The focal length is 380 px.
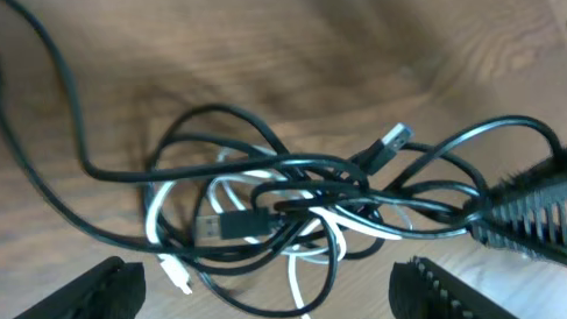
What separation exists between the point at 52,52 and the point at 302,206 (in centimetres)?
16.3

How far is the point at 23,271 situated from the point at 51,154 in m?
0.06

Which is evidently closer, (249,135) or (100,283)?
(100,283)

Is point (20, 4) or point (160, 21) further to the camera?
point (160, 21)

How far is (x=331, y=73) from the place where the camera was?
33.7cm

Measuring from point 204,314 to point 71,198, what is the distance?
0.10 m

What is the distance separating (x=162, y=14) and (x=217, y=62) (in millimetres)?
49

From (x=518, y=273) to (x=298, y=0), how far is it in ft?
1.31

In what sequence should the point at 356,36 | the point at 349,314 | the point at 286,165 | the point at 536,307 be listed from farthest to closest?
the point at 536,307
the point at 356,36
the point at 349,314
the point at 286,165

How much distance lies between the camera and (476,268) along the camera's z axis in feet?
1.33

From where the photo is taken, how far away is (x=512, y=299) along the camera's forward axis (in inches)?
17.19

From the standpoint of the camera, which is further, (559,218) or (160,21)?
(160,21)

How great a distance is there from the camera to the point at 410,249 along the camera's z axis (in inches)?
13.84

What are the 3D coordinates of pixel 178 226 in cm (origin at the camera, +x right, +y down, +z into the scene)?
(-6.4, 4.1, 23.0)

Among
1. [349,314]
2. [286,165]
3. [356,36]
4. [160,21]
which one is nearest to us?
[286,165]

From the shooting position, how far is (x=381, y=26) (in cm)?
39.7

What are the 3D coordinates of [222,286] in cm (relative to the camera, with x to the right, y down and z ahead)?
(-3.8, 8.0, 23.9)

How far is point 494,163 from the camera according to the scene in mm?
477

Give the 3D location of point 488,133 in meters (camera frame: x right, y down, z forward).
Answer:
(0.259, -0.034, 0.485)

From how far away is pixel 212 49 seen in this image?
10.58 inches

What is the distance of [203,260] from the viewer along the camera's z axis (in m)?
0.23

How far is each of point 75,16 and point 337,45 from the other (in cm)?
21.9

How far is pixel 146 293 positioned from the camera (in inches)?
8.32
